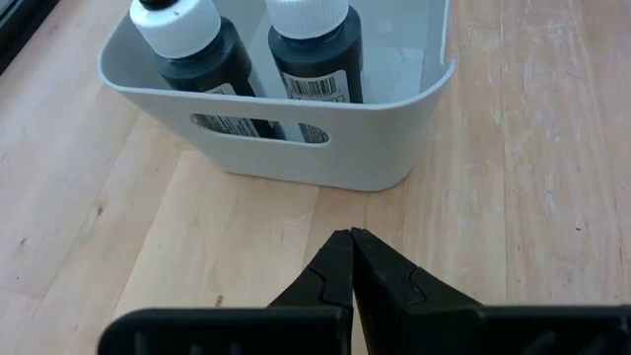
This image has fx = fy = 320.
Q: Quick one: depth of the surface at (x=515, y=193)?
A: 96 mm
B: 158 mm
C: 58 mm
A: B: 158 mm
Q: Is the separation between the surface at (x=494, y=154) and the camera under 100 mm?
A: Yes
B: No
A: B: No
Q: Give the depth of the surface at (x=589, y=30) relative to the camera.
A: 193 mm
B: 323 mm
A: A: 193 mm
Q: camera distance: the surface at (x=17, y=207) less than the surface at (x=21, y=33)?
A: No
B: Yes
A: B: Yes
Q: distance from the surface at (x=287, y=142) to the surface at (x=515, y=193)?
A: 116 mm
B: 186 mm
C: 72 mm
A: A: 116 mm
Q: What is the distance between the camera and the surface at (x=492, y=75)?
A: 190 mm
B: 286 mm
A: A: 190 mm
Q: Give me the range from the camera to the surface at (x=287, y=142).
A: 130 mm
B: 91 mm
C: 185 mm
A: A: 130 mm
